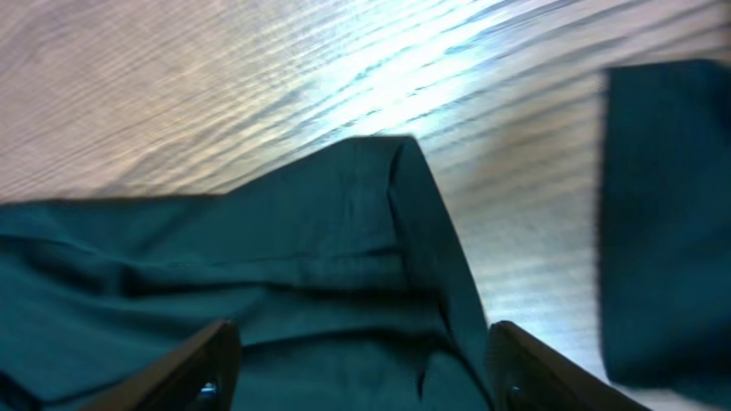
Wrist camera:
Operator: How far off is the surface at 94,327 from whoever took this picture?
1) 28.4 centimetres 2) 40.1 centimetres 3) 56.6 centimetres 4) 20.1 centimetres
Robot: 1
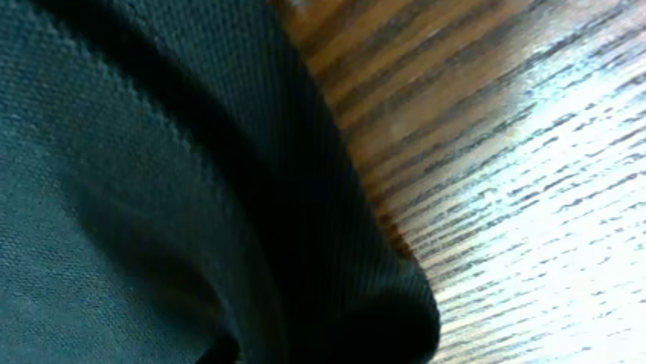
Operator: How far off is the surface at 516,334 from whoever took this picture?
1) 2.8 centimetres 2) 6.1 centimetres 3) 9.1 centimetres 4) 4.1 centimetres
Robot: 3
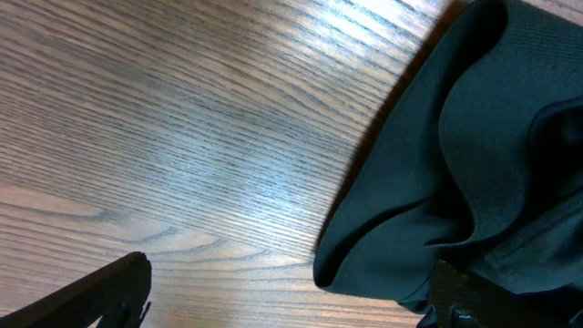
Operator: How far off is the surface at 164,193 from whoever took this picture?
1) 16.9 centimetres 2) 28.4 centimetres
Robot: 1
